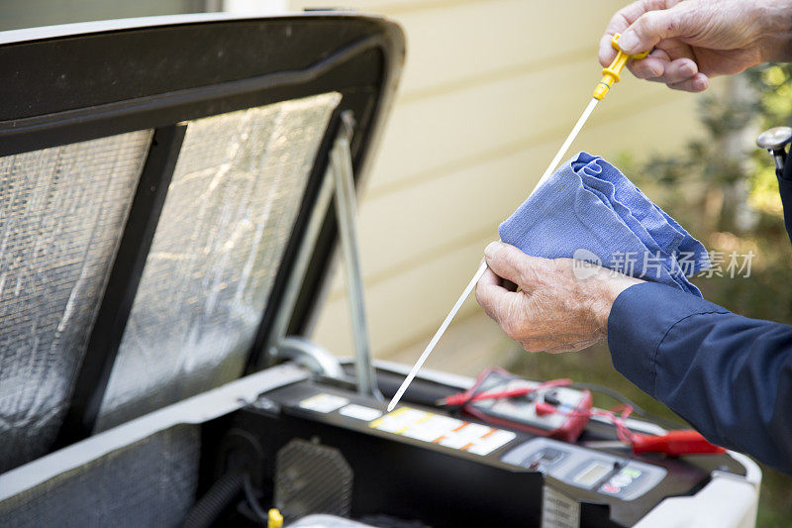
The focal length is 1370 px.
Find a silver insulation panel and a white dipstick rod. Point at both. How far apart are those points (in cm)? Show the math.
Silver insulation panel: pixel (216, 254), depth ~ 181.2 cm
White dipstick rod: pixel (483, 264), depth ~ 144.8 cm
Gap in the image plane ~ 33.2 cm
Depth gap = 181.2 - 144.8 = 36.4 cm
Distance = sqrt(gap in the image plane**2 + depth gap**2) = sqrt(33.2**2 + 36.4**2) = 49.3 cm
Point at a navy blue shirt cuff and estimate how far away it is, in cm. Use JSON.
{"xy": [647, 327], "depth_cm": 130.7}
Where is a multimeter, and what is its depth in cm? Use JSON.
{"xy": [531, 406], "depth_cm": 184.5}
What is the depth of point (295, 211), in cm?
189.5
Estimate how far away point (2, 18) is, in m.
1.862
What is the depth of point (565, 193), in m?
1.359
